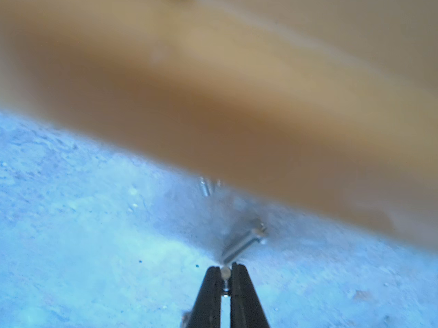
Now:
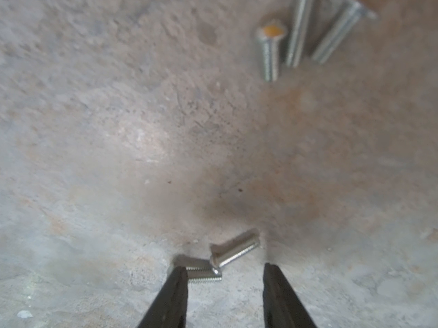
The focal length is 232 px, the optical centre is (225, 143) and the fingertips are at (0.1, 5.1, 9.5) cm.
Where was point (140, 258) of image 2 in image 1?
[118, 322]
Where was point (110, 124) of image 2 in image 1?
[93, 222]
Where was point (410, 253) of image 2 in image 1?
[343, 310]
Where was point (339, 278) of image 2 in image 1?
out of view
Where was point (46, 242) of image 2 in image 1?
[38, 312]
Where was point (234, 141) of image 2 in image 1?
[188, 230]
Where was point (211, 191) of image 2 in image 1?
[174, 267]
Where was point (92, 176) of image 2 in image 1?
[78, 259]
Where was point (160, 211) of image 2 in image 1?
[133, 284]
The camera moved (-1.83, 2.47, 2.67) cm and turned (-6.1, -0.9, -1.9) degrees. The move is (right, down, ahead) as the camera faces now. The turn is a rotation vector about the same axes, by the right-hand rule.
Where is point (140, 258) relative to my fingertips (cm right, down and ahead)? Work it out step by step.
Match in image 1: (118, 322)
Lens distortion: small, but non-square pixels can throw off triangulation
Estimated depth ~ 10.4 cm
Right of the camera ~ -3.8 cm
Down from the camera ~ 4.8 cm
Offset = (right, down, depth) - fingertips = (-3.8, 4.8, 10.4) - (0.1, 5.1, 9.5) = (-3.9, -0.3, 0.9) cm
Would the fingertips close on that exact spot? maybe
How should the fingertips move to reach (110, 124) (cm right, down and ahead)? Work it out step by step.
Match in image 1: (93, 222)
Lens distortion: small, but non-square pixels can throw off triangulation
Estimated depth ~ 7.7 cm
Right of the camera = (x - centre x) * depth / focal length = (110 - 225) * 7.7 / 232 = -3.8 cm
Down from the camera = (y - centre y) * depth / focal length = (124 - 143) * 7.7 / 232 = -0.6 cm
Offset = (right, down, depth) - fingertips = (-3.8, -0.6, 7.7) - (0.1, 5.1, 9.5) = (-3.9, -5.7, -1.8) cm
Would the fingertips close on that exact spot? no
